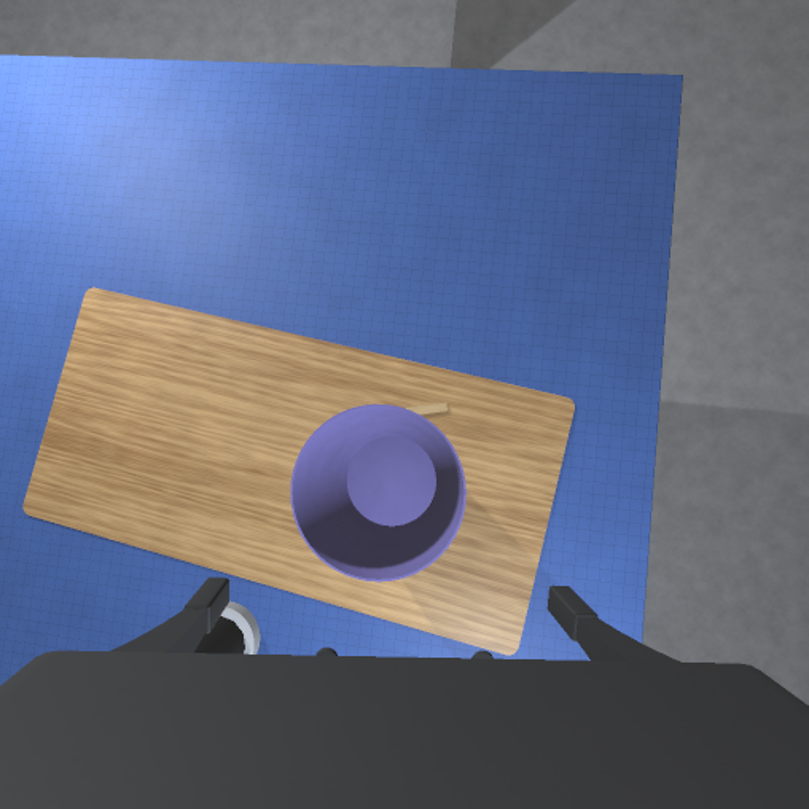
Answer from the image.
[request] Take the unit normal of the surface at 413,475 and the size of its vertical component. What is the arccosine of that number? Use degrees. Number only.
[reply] 0
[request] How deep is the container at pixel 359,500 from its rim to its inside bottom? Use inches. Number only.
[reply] 8.5
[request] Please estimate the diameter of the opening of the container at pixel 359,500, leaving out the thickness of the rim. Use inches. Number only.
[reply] 5.0
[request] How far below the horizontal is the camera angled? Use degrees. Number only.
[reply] 82
